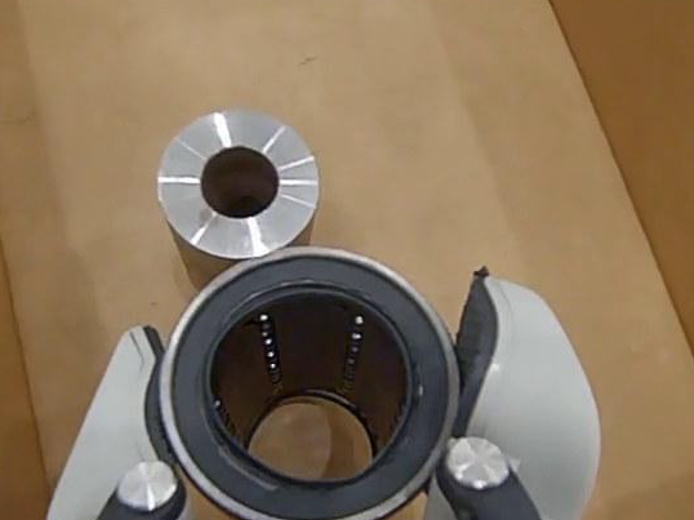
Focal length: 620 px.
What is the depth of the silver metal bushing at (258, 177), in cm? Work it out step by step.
True span ≈ 3.6 cm
Edges: (166, 215), (313, 155)
Span in the image = √((313 - 166)² + (215 - 155)²) = 159 px
Depth = focal length × true span / span in the image = 620 × 3.6 / 159 = 14.0 cm
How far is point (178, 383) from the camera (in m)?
0.105
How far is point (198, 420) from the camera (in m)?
0.103
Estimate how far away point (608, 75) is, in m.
0.201
